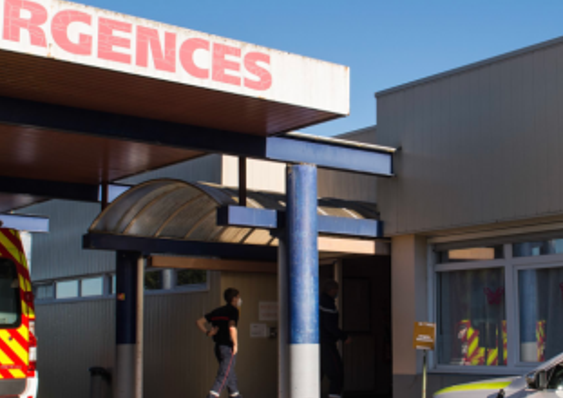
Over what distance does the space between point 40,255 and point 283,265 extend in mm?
13586

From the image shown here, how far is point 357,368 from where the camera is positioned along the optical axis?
1685 centimetres

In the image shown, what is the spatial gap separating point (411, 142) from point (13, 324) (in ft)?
19.0

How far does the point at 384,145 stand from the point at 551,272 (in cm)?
328

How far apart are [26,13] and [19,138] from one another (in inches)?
141

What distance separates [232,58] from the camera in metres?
9.69

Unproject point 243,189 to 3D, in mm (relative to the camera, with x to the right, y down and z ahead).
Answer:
(-463, -120, 11595)

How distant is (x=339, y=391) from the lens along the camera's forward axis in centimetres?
1398

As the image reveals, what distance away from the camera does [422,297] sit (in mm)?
12792

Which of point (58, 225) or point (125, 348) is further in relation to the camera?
point (58, 225)

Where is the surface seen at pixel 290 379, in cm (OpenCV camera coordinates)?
(11, 206, 1058)

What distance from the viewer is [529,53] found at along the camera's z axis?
451 inches

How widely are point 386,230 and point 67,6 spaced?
593 centimetres

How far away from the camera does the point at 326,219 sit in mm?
12183

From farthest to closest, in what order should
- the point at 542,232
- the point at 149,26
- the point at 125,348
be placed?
the point at 125,348 > the point at 542,232 > the point at 149,26

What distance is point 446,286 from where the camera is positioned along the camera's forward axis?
1268 cm

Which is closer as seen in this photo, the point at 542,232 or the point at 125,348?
the point at 542,232

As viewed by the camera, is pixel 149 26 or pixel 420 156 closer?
pixel 149 26

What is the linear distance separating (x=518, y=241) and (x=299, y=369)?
11.0ft

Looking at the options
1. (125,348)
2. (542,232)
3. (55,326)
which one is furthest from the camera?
(55,326)

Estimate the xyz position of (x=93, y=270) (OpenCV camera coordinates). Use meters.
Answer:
(-4.05, 1.56, 20.42)

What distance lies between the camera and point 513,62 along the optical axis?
11.7 metres

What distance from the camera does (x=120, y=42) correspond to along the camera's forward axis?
29.5ft
